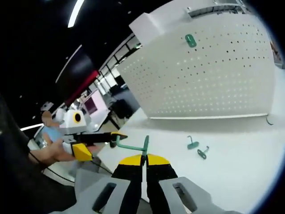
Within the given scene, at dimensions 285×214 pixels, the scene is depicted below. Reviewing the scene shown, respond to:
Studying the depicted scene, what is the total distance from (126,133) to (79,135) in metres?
0.410

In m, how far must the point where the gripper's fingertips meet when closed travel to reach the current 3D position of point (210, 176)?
0.219

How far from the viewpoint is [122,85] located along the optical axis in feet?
9.718

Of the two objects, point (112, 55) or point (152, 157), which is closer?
point (152, 157)

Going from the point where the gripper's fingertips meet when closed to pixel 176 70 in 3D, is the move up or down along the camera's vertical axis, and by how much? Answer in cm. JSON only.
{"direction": "up", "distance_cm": 19.9}

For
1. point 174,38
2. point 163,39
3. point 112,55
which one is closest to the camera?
point 174,38

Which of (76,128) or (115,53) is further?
(115,53)

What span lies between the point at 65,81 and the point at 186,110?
1.022m

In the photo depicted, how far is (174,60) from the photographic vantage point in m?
0.281

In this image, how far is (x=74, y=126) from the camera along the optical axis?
190 mm

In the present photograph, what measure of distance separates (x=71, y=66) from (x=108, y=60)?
4.622m

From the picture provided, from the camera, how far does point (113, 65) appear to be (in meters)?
4.469

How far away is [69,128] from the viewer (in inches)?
6.79

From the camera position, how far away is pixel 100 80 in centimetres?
534.0

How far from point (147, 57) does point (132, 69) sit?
114mm

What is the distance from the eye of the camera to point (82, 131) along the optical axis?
0.717 feet

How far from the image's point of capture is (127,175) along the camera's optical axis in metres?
0.061

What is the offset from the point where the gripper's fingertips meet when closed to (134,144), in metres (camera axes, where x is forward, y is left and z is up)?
(0.343, 0.061, -0.121)

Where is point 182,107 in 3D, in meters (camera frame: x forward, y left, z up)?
(0.399, -0.171, 0.013)

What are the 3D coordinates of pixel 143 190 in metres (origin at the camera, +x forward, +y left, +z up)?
(0.230, 0.002, -0.268)

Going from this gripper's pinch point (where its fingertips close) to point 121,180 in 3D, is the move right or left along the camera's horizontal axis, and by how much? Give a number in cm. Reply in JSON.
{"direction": "left", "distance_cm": 2.8}

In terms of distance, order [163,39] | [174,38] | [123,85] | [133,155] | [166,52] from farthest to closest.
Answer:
[123,85]
[133,155]
[166,52]
[163,39]
[174,38]

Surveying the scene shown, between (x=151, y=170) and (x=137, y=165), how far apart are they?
0.014 m

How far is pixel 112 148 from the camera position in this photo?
0.530 meters

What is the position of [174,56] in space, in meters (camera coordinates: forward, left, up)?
(0.272, -0.104, 0.183)

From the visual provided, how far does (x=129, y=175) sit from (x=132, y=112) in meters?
2.929

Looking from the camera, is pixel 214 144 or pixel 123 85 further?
pixel 123 85
